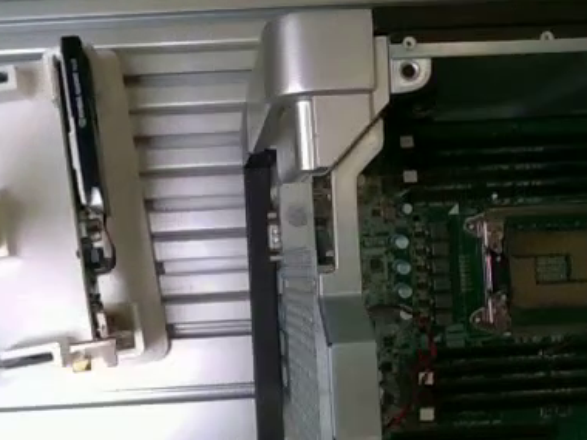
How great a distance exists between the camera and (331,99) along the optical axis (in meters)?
0.22

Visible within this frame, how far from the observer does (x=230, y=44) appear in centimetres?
39.1

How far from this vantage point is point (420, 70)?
0.23 meters

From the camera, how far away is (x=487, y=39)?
9.08 inches

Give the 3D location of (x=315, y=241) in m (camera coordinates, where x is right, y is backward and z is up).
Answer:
(0.008, -0.232, -0.008)

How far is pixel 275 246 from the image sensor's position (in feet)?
1.16

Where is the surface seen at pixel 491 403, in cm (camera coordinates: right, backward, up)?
(11.7, -37.6, -11.0)

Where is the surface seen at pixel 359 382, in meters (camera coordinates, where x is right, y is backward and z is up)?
(0.022, -0.213, -0.056)

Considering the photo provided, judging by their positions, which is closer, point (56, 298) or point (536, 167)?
point (56, 298)

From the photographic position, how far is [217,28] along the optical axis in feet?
1.28

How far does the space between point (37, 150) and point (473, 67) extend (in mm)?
252

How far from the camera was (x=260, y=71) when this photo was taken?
0.24 meters

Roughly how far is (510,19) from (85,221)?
8.02 inches

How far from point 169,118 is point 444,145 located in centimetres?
17.0

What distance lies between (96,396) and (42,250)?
96 mm

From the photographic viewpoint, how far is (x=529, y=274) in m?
0.39

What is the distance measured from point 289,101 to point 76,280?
20.1cm

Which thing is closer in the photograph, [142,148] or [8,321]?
[8,321]

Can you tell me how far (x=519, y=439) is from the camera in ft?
1.23

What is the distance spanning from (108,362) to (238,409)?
0.301 feet
